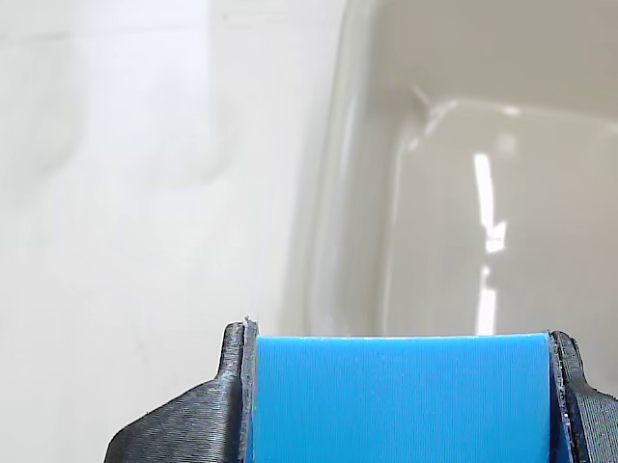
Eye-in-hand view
1. How far off is the surface at x=273, y=15 from whoever took this picture? Roughly is fine. Write numbers in words.
Thirty-six centimetres.
2. Estimate the camera's range to the surface at x=460, y=18. Roughly is fine. Write numbers in words.
Thirty-one centimetres.
3. Where along the depth axis is the surface at x=500, y=220, counting from the camera? Roughly is fine. Write numbers in words.
Thirty-two centimetres.
4. Give the depth of the surface at x=389, y=221 relative to the camera. Roughly is fine. Write numbers in words.
Thirty-two centimetres.
5. Straight-line distance, the surface at x=500, y=220 to the bin located at x=338, y=193? Roughly is fine. Write numbers in words.
Eight centimetres.
6. Let me check the distance from the surface at x=305, y=39 to the surface at x=107, y=123. Roughly is fine. Write numbers in words.
Twelve centimetres.
7. Say the depth of the bin located at x=338, y=193. Roughly is fine. Write numbers in words.
Thirty-two centimetres.
